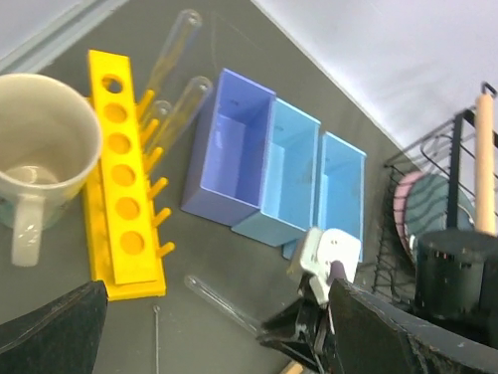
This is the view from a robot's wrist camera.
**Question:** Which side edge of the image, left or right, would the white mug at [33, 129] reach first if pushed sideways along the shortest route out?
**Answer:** left

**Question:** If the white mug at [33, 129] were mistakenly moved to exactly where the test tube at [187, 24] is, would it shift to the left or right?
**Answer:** right

